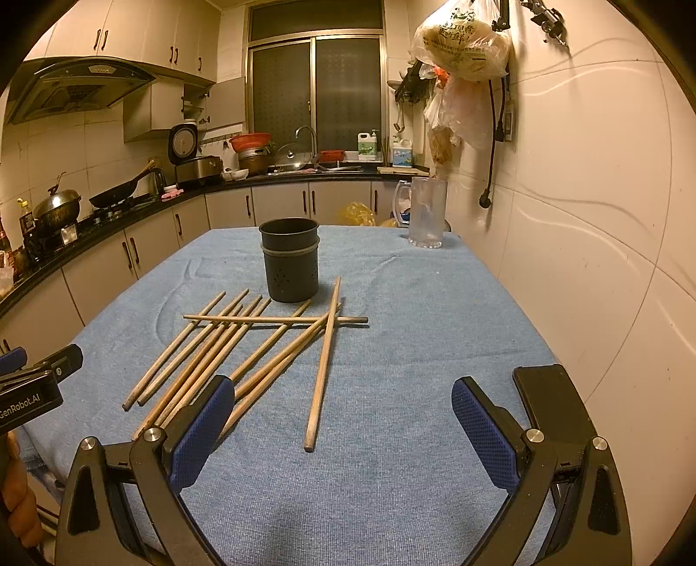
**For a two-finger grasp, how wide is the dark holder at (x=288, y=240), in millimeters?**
around 71 mm

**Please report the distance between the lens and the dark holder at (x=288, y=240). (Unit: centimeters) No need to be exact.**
around 32 cm

